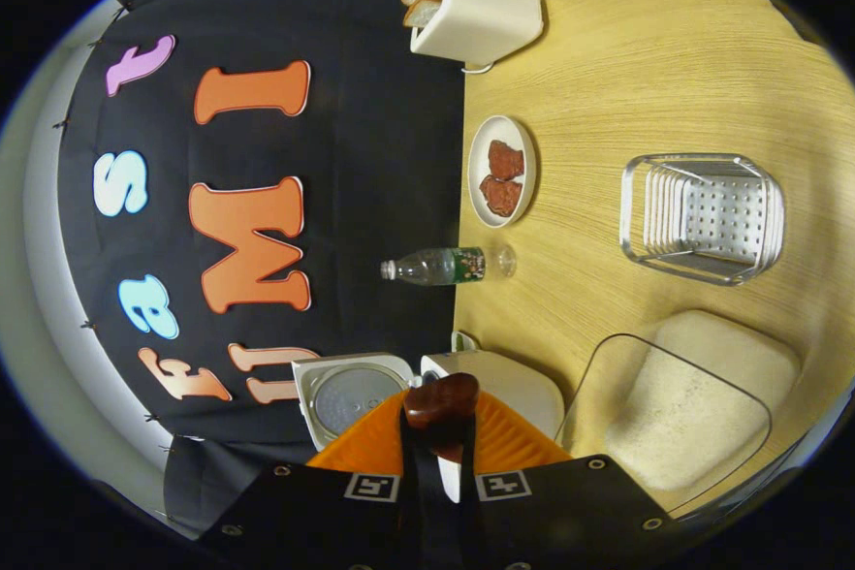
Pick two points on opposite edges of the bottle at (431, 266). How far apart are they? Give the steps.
Actual span ≈ 21.7 cm
Edges: (381, 269), (514, 263)
Apparent span = √((514 - 381)² + (269 - 263)²) = 133 px
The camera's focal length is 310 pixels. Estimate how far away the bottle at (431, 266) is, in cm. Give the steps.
Depth = focal length × actual span / apparent span = 310 × 21.7 / 133 = 50.6 cm
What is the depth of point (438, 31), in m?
0.330
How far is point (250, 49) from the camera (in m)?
0.512
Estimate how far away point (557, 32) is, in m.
0.304
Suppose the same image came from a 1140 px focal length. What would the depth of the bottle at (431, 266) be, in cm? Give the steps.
Depth = focal length × actual span / apparent span = 1140 × 21.7 / 133 = 186.0 cm
